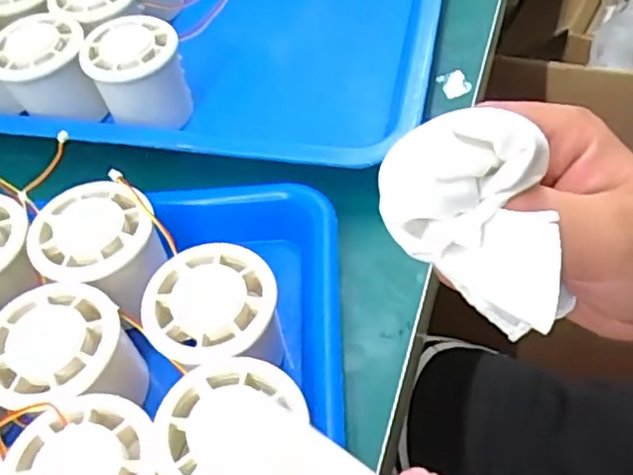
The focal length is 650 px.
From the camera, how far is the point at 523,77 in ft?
2.77

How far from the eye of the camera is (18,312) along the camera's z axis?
0.961ft

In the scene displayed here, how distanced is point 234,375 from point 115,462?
0.05 metres

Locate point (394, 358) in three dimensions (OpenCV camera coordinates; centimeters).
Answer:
(3.9, 6.0, 32.2)

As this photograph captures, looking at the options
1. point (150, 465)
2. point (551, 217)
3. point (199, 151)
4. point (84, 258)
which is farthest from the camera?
point (199, 151)

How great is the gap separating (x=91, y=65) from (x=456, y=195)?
27.0 cm

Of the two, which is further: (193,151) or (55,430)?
(193,151)

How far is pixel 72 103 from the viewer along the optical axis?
41.3 cm

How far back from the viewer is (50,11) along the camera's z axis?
42.1cm

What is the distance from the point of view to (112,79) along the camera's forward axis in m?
0.38

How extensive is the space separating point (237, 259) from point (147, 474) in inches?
3.82

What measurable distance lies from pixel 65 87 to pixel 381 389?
259 mm

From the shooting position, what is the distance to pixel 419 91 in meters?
0.38

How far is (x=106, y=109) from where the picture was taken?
1.364 feet

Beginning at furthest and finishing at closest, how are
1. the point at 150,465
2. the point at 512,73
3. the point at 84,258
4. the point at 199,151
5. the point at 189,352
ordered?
the point at 512,73 > the point at 199,151 > the point at 84,258 > the point at 189,352 > the point at 150,465

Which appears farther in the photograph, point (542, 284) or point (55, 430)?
point (55, 430)

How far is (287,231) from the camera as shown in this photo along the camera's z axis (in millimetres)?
360

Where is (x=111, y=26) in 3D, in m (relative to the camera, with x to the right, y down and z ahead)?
(-0.124, -0.129, 0.402)

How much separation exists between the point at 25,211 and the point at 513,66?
0.69 m

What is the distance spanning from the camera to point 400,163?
8.02 inches

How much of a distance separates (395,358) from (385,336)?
1.3 cm

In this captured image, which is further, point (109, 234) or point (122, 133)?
point (122, 133)

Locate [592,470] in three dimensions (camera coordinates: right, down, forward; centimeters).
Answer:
(18.6, 15.7, 43.3)
